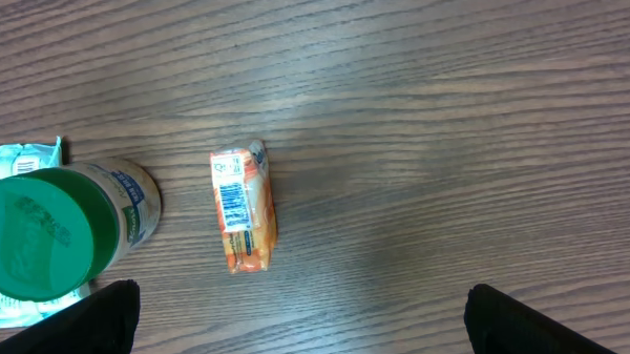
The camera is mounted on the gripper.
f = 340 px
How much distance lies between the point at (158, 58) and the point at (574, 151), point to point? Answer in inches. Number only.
11.8
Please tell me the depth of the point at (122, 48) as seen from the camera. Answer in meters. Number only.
0.228
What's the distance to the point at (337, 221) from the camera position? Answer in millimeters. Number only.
250
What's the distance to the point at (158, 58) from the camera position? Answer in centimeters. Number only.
23.0
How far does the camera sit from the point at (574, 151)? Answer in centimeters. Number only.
24.5
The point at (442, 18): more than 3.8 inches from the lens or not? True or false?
True
